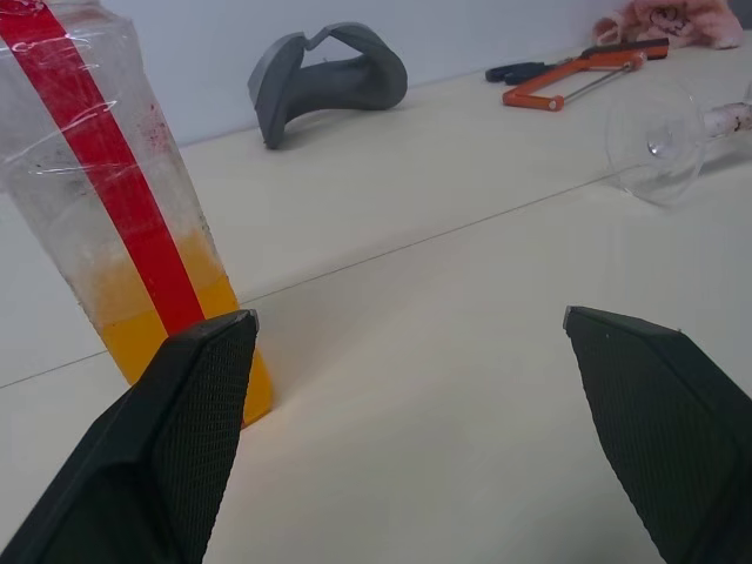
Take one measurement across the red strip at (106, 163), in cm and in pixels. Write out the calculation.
Actual size ≈ 1.3 cm
Edges: (87, 175), (131, 150)
Apparent size = √((131 − 87)² + (175 − 150)²) = 51 px
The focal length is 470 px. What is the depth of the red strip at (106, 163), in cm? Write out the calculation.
Depth = focal length × actual size ÷ apparent size = 470 × 1.3 ÷ 51 = 12.0 cm
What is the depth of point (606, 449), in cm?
8.7
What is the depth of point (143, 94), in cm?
12.2
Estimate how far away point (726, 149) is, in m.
0.313
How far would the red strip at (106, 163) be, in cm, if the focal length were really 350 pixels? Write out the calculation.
Depth = focal length × actual size ÷ apparent size = 350 × 1.3 ÷ 51 = 8.9 cm
